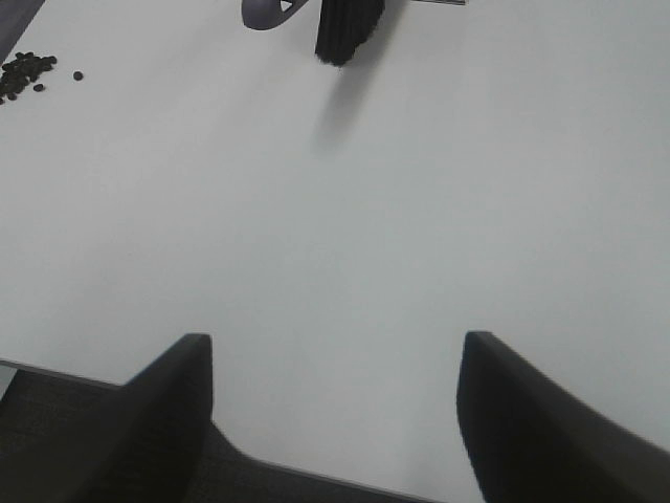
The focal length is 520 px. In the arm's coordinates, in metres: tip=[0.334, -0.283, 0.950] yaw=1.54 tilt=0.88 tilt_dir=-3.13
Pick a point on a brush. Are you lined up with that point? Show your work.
Brush: pixel (341, 24)
Where the gripper would land if lowered straight down: (344, 471)
Gap right in the picture ≈ 0.003 m
Gap up in the picture ≈ 0.379 m
Picture right, in the arm's axes = (cos(yaw), sin(yaw)) = (cos(1.54), sin(1.54)) = (0.031, 1.000)
Picture up, in the arm's axes = (-sin(yaw), cos(yaw)) = (-1.000, 0.031)
Move = gap right × picture right + gap up × picture up = 0.003 × (0.031, 1.000) + 0.379 × (-1.000, 0.031) = (-0.379, 0.015) m
Goal = tip + move = (0.334, -0.283) + (-0.379, 0.015) = (-0.045, -0.268) m
Distance to move = √((-0.379)² + 0.015²) = 0.379 m
Lined up (within 0.02 m)? 0.379 ≥ 0.02, so no
